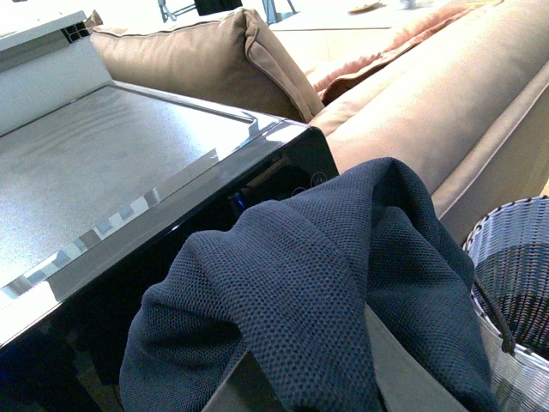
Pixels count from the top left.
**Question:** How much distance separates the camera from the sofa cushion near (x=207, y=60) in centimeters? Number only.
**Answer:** 60.9

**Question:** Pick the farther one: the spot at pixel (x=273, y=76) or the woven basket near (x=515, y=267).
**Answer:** woven basket near (x=515, y=267)

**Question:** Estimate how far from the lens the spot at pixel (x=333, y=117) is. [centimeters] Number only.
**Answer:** 58.4

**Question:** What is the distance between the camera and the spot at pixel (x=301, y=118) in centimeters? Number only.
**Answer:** 68.4

